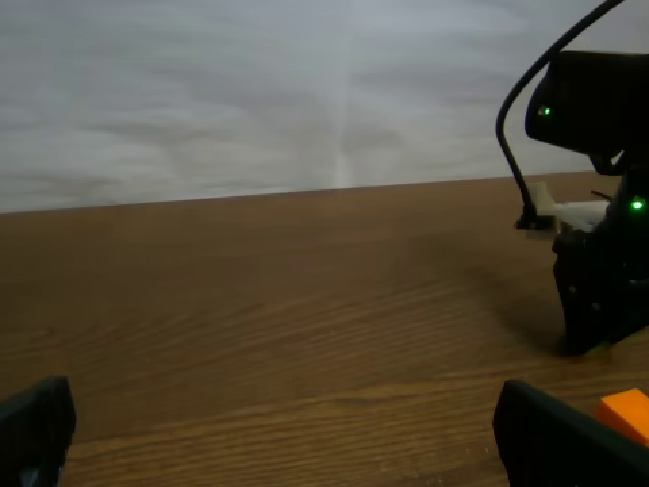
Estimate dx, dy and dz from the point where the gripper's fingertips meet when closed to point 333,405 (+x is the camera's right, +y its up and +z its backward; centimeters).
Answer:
(1.6, -8.1, -22.2)

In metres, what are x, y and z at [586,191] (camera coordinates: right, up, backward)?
(0.414, 0.083, -0.741)

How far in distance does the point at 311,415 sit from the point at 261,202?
1.231 ft

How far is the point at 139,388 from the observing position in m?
0.314

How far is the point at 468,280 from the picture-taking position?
0.483 metres

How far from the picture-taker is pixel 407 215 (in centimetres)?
62.0

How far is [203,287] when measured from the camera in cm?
43.4

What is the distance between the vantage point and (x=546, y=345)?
0.398 metres

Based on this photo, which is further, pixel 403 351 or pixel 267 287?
pixel 267 287

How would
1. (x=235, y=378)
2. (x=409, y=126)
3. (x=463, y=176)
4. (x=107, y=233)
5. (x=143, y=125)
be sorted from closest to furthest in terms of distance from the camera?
(x=235, y=378) < (x=107, y=233) < (x=143, y=125) < (x=409, y=126) < (x=463, y=176)

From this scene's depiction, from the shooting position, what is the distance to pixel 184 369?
0.335 metres

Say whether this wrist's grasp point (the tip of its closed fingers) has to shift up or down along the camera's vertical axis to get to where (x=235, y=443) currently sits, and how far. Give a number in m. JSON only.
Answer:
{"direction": "down", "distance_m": 0.095}

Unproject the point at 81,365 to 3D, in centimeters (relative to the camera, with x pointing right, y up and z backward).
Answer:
(-19.2, -9.7, -32.7)

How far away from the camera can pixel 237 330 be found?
0.379m

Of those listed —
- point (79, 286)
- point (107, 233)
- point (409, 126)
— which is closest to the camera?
point (79, 286)

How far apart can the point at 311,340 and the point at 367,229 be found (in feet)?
0.753

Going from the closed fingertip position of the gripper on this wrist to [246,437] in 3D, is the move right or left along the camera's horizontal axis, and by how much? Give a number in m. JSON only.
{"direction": "left", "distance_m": 0.042}

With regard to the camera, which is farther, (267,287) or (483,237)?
(483,237)

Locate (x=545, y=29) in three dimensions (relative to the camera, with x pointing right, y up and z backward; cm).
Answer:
(32.3, 31.6, -68.0)

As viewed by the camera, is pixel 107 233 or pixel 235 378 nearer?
pixel 235 378

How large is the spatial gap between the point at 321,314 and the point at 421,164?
15.72 inches

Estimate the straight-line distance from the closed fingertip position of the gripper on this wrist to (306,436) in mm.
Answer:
218

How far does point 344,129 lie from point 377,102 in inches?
2.42

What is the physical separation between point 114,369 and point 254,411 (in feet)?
0.387

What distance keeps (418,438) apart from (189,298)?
23.8 cm

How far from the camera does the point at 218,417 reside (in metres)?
0.299

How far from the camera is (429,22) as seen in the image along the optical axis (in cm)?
61.8
